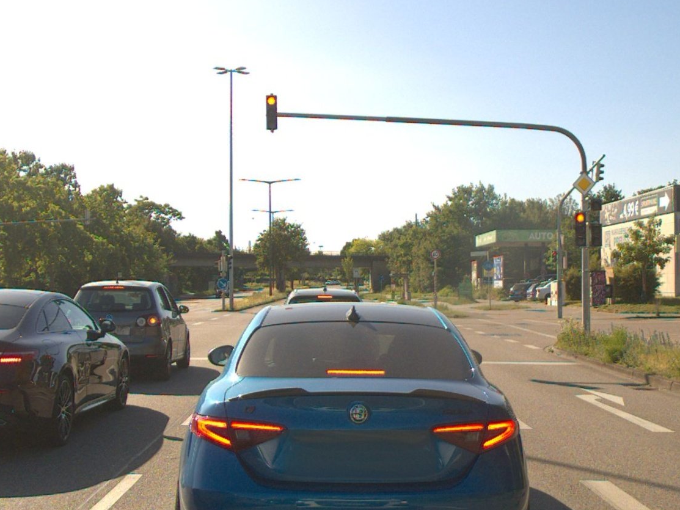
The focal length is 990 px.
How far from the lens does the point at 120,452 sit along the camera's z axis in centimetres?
912

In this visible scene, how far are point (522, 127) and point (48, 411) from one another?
712 inches

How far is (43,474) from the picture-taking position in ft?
26.4

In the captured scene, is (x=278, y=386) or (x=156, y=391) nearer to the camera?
(x=278, y=386)

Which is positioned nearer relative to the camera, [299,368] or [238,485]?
[238,485]

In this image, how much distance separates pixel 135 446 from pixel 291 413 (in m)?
5.40

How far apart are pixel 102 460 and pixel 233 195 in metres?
53.5

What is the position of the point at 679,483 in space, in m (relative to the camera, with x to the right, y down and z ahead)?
(2.75, 1.76, 7.90)

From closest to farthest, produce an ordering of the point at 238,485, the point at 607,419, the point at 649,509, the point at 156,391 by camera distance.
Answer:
the point at 238,485 < the point at 649,509 < the point at 607,419 < the point at 156,391

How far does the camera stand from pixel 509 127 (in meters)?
24.7

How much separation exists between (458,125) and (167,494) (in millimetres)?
18746

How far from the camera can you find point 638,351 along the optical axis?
19385mm

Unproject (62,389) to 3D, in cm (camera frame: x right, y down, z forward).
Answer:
(-262, 121, 933)

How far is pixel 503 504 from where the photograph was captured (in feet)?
14.8

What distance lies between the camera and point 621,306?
5297 centimetres

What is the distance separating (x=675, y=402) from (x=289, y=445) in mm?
10486

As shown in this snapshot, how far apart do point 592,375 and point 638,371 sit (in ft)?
2.63

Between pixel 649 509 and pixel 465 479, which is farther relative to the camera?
pixel 649 509

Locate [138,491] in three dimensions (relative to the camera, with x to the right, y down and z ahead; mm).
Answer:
(-1502, 1679, 7323)

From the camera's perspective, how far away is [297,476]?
455cm

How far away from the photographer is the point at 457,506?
4.48 meters

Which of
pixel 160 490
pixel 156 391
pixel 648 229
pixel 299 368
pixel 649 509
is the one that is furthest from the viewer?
pixel 648 229

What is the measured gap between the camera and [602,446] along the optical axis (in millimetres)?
9728
